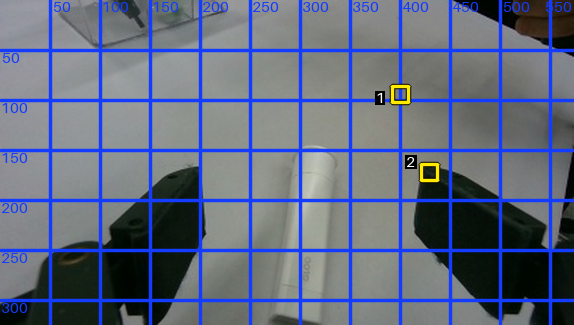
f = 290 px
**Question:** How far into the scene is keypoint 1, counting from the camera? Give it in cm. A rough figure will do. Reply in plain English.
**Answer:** The camera's distance to keypoint 1 comes out to 26 cm.

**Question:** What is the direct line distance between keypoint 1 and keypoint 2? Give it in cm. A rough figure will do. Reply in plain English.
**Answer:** Between keypoint 1 and keypoint 2, the distance is 19 cm.

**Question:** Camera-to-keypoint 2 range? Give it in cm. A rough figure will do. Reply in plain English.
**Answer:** The camera sees keypoint 2 at a depth of 9 cm.

